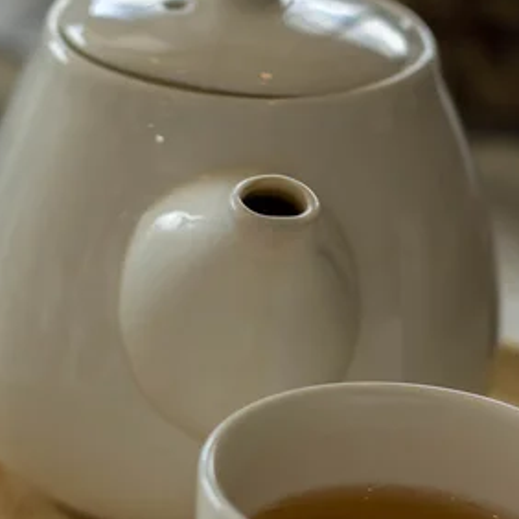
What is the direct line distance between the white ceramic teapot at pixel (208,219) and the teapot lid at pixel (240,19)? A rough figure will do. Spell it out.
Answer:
Six centimetres
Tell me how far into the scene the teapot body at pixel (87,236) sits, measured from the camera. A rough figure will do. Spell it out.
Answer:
Forty-seven centimetres
